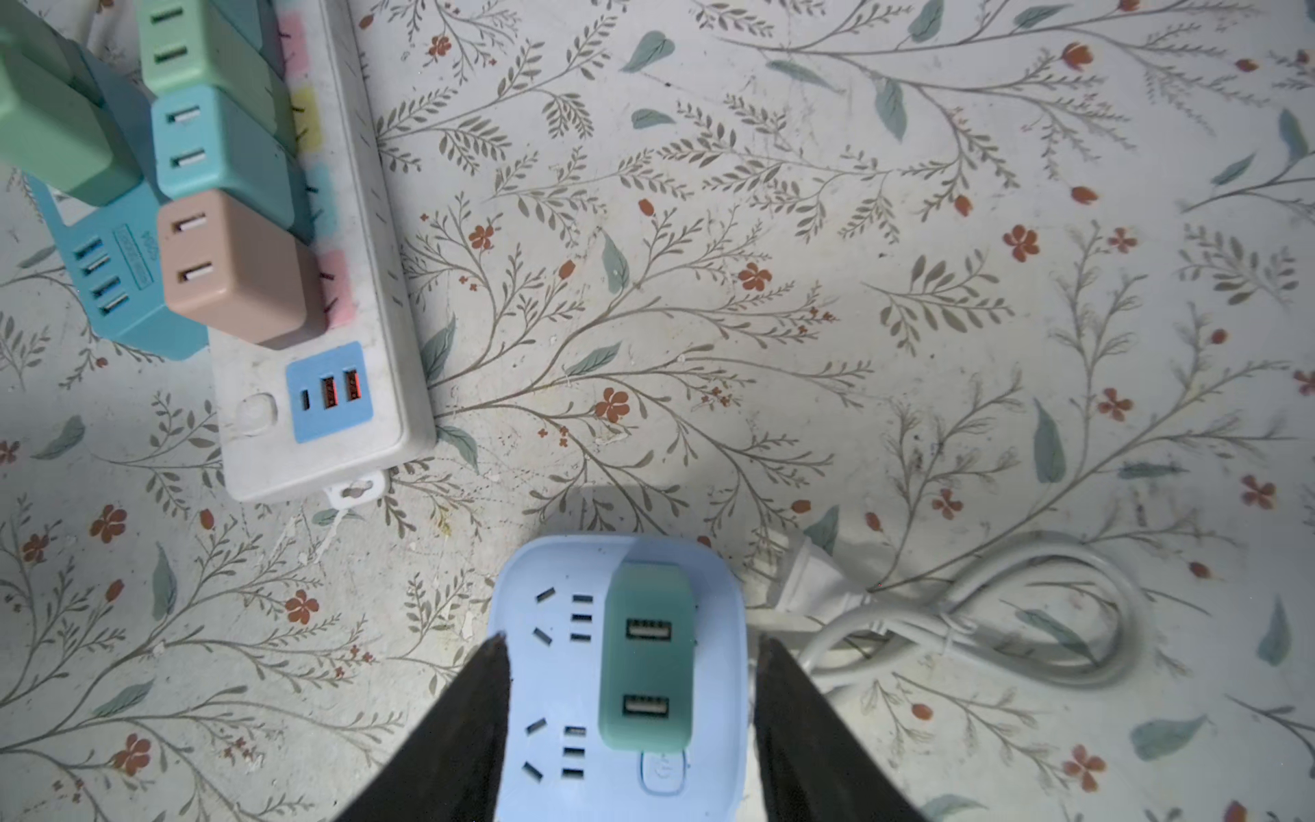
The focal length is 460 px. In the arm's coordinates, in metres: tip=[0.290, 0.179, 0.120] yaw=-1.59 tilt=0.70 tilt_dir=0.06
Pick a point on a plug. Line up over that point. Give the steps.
Plug: pixel (644, 654)
Spot straight below the gripper: (637, 621)
Offset right in the image ≈ 0.002 m
Offset up in the image ≈ -0.008 m
Image right, in the arm's axes = (cos(yaw), sin(yaw)) = (cos(-1.59), sin(-1.59)) = (-0.019, -1.000)
Image up, in the arm's axes = (-sin(yaw), cos(yaw)) = (1.000, -0.019)
Move = offset right × image right + offset up × image up = 0.002 × (-0.019, -1.000) + (-0.008) × (1.000, -0.019) = (-0.008, -0.002) m
Target = tip + move = (0.290, 0.179) + (-0.008, -0.002) = (0.282, 0.177) m
Distance to move = √((-0.008)² + (-0.002)²) = 0.008 m
Lined up before the move (within 0.02 m)? 0.008 < 0.02, so yes
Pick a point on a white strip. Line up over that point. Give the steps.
White strip: pixel (321, 455)
Spot straight below the gripper: (637, 621)
Offset right in the image ≈ -0.130 m
Offset up in the image ≈ 0.051 m
Image right, in the arm's axes = (cos(yaw), sin(yaw)) = (cos(-1.59), sin(-1.59)) = (-0.019, -1.000)
Image up, in the arm's axes = (-sin(yaw), cos(yaw)) = (1.000, -0.019)
Move = offset right × image right + offset up × image up = -0.130 × (-0.019, -1.000) + 0.051 × (1.000, -0.019) = (0.053, 0.129) m
Target = tip + move = (0.290, 0.179) + (0.053, 0.129) = (0.343, 0.308) m
Distance to move = √(0.053² + 0.129²) = 0.139 m
Lined up before the move (within 0.02 m)? 0.139 ≥ 0.02, so no
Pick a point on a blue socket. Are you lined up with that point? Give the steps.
Blue socket: pixel (555, 683)
Spot straight below the gripper: (637, 621)
Offset right in the image ≈ -0.031 m
Offset up in the image ≈ -0.028 m
Image right, in the arm's axes = (cos(yaw), sin(yaw)) = (cos(-1.59), sin(-1.59)) = (-0.019, -1.000)
Image up, in the arm's axes = (-sin(yaw), cos(yaw)) = (1.000, -0.019)
Move = offset right × image right + offset up × image up = -0.031 × (-0.019, -1.000) + (-0.028) × (1.000, -0.019) = (-0.027, 0.032) m
Target = tip + move = (0.290, 0.179) + (-0.027, 0.032) = (0.263, 0.211) m
Distance to move = √((-0.027)² + 0.032²) = 0.042 m
Lined up (within 0.02 m)? 0.042 ≥ 0.02, so no
